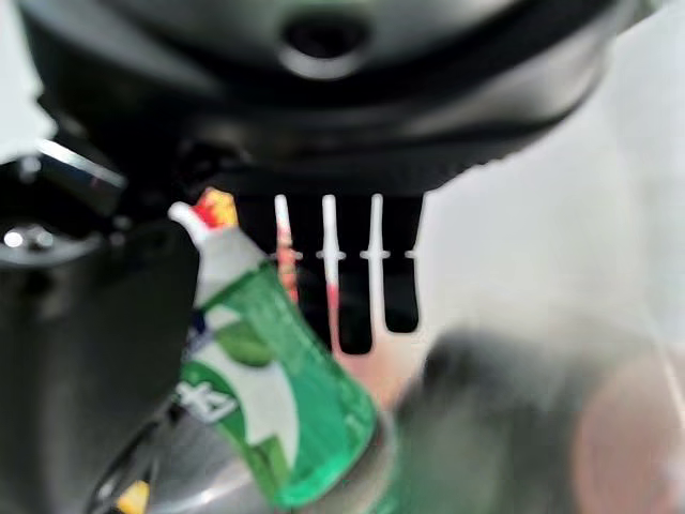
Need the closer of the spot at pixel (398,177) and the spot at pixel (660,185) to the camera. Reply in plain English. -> The spot at pixel (398,177).
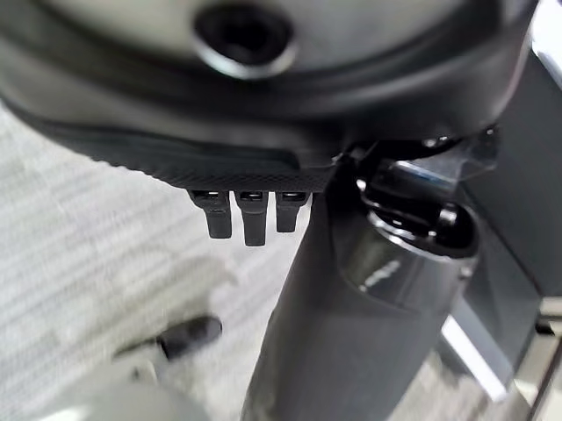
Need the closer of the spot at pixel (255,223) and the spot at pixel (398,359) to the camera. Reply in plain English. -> The spot at pixel (398,359).
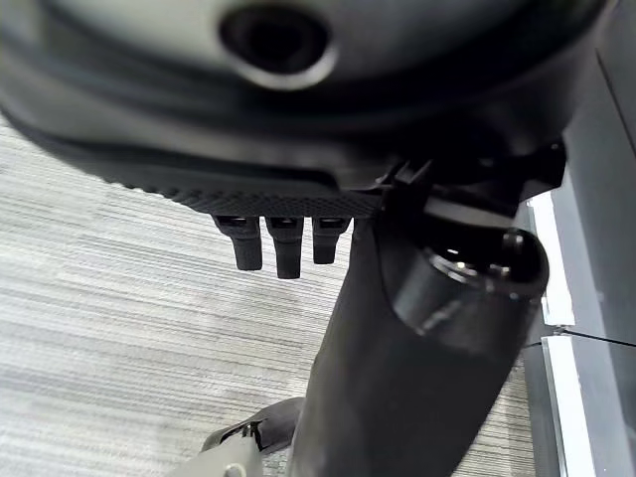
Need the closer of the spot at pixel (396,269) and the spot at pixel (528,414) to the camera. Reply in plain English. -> The spot at pixel (396,269).
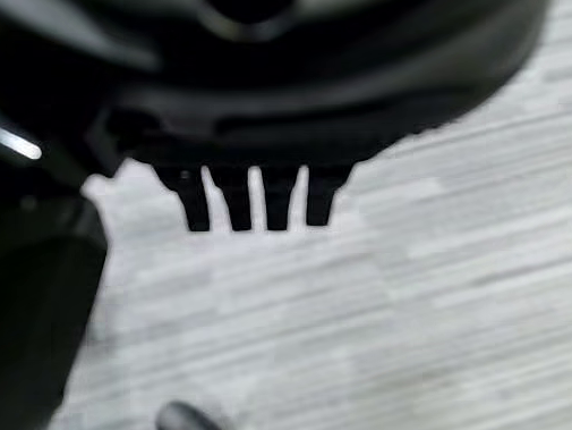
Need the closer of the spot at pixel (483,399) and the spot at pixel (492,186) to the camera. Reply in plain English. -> The spot at pixel (483,399).
